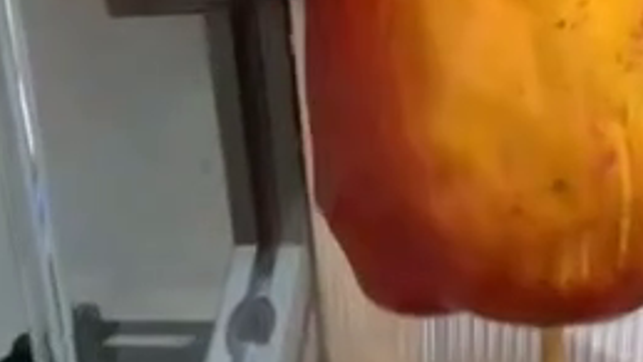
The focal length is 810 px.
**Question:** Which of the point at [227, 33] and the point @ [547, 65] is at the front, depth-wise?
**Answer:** the point @ [547, 65]

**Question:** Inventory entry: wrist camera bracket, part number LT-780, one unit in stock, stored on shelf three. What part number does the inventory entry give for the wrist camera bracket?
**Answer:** The part number given is LT-780.

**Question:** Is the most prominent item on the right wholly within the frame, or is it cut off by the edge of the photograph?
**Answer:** It is cut off by the edge of the photograph.

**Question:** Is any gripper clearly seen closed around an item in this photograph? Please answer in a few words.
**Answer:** No, none clearly seen.

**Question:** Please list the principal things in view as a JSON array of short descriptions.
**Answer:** ["large red and yellow rounded object", "dark grey bars", "pale ridged surface", "shiny translucent vertical strip"]

